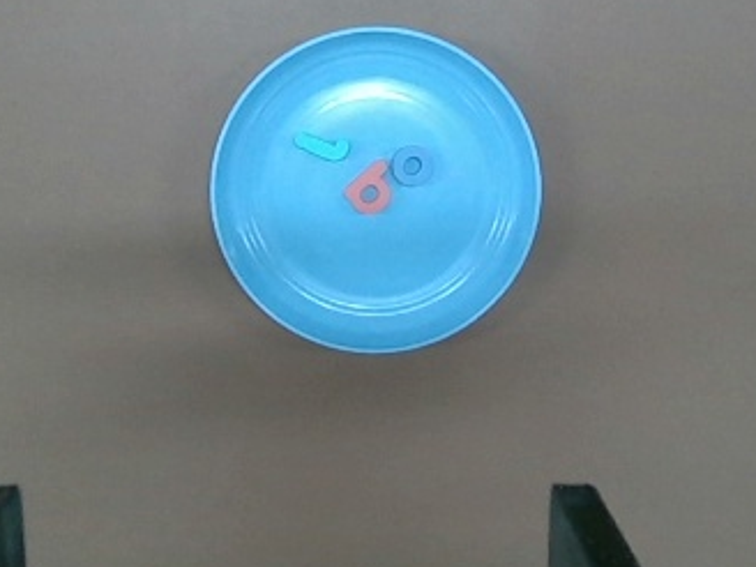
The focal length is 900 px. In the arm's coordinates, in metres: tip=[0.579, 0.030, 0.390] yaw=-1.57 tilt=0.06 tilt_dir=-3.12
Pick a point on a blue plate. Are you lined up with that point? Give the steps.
Blue plate: pixel (376, 180)
Spot straight below the gripper: (328, 175)
Offset right in the picture ≈ 0.029 m
Offset up in the picture ≈ -0.004 m
Picture right, in the arm's axes = (cos(yaw), sin(yaw)) = (cos(-1.57), sin(-1.57)) = (0.001, -1.000)
Picture up, in the arm's axes = (-sin(yaw), cos(yaw)) = (1.000, 0.001)
Move = offset right · picture right + offset up · picture up = 0.029 · (0.001, -1.000) + (-0.004) · (1.000, 0.001) = (-0.004, -0.029) m
New position = tip + move = (0.579, 0.030) + (-0.004, -0.029) = (0.575, 0.001) m
Length of the move = √((-0.004)² + (-0.029)²) = 0.029 m
Lined up (within 0.02 m)? 0.029 ≥ 0.02, so no
